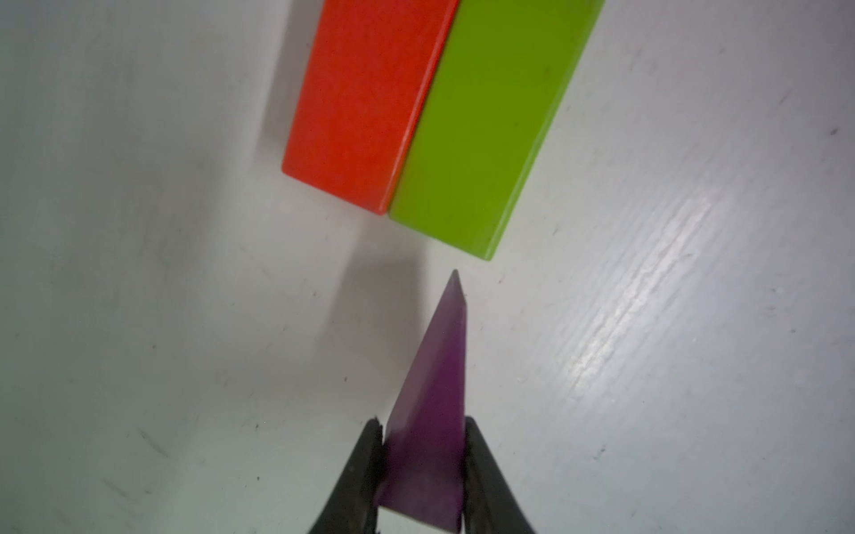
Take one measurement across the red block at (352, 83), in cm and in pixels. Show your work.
Real span ≈ 2.9 cm
Opposite edges: (307, 68), (422, 108)
Span in pixels = sqrt((422 - 307)^2 + (108 - 68)^2) = 122 px
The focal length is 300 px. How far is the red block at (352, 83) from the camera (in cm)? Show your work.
Depth = focal length * real span / span in pixels = 300 * 2.9 / 122 = 7.1 cm
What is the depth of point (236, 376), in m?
0.126
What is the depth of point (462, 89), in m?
0.069
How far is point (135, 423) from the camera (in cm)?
13.6
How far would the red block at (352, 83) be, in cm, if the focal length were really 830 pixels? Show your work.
Depth = focal length * real span / span in pixels = 830 * 2.9 / 122 = 19.7 cm
